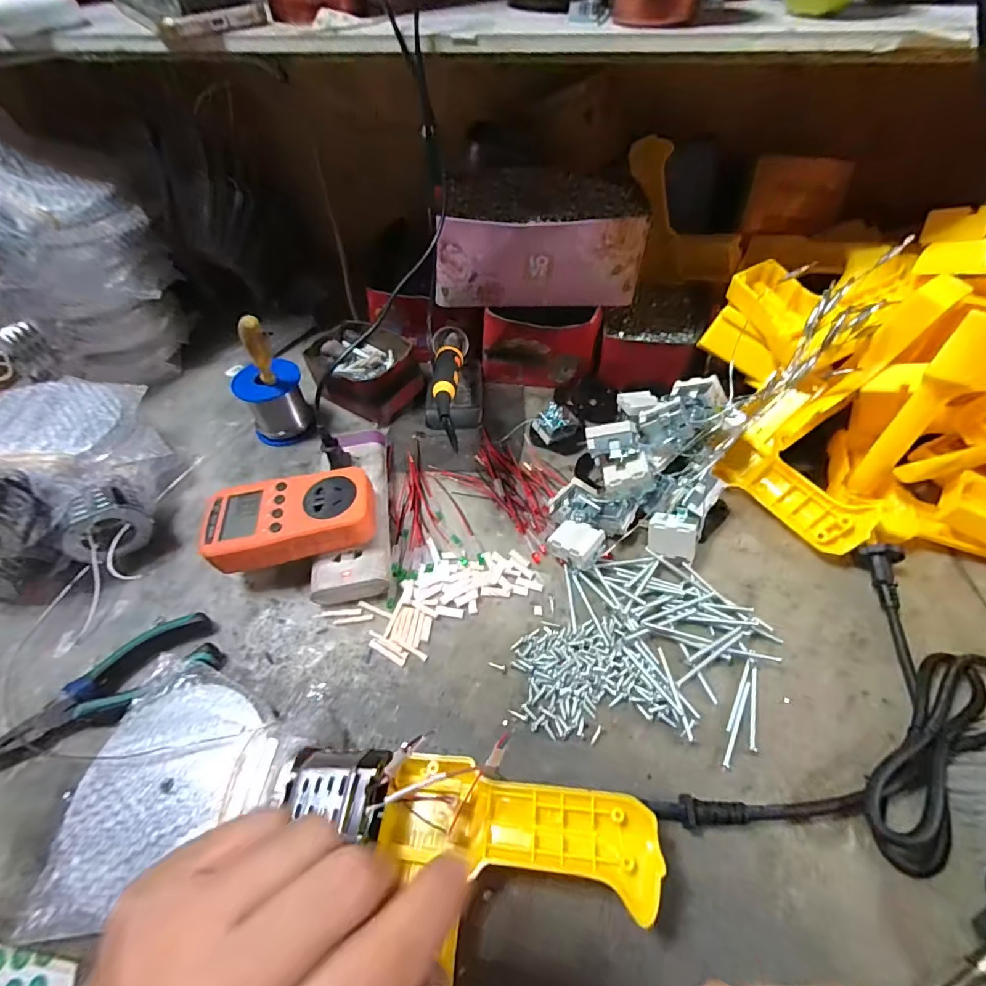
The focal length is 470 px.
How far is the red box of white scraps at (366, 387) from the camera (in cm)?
52.9
